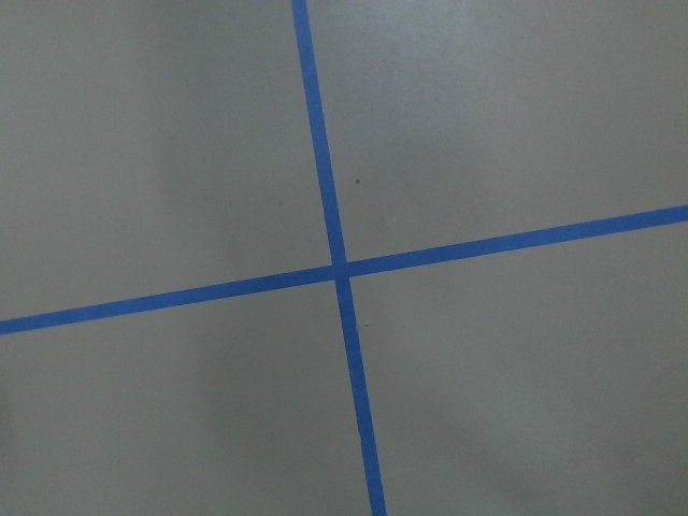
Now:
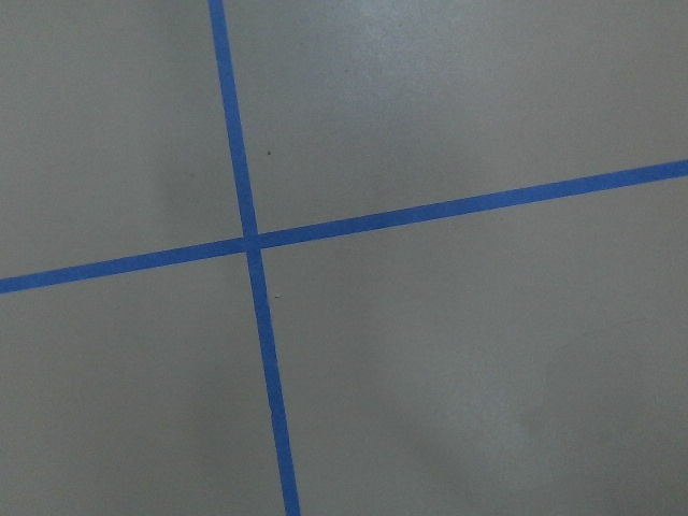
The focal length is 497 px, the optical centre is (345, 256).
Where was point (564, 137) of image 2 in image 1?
[659, 164]
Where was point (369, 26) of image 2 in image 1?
[458, 54]
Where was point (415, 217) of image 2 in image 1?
[506, 245]
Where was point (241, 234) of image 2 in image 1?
[330, 262]
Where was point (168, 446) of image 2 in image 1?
[258, 472]
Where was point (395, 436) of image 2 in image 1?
[485, 464]
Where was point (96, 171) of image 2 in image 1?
[184, 200]
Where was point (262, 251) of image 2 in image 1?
[351, 279]
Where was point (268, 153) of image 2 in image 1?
[356, 181]
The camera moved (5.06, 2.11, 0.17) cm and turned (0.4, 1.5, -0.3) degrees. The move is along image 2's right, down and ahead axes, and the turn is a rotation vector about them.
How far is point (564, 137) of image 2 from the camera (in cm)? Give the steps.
In image 1: (659, 164)
Lens distortion: small
With the camera's turn undone = (659, 164) rotated by (-0.4, -1.5, 0.3) degrees = (641, 171)
Shift in x = 641 − 564 = 77 px
Pixels from centre = 641 − 345 = 296 px
Depth = (focal length × move right − pixels from centre × move ahead) ÷ shift = (497 × 5.06 − 296 × 0.17) ÷ 77 = (2514.82 − 50.32) ÷ 77 = 2464.5 ÷ 77 = 32.0 cm
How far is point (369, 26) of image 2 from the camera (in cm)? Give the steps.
In image 1: (458, 54)
Lens distortion: small
With the camera's turn undone = (458, 54) rotated by (-0.4, -1.5, 0.3) degrees = (445, 60)
Shift in x = 445 − 369 = 76 px
Pixels from centre = 445 − 345 = 100 px
Depth = (focal length × move right − pixels from centre × move ahead) ÷ shift = (497 × 5.06 − 100 × 0.17) ÷ 76 = (2514.82 − 17) ÷ 76 = 2497.82 ÷ 76 = 32.9 cm
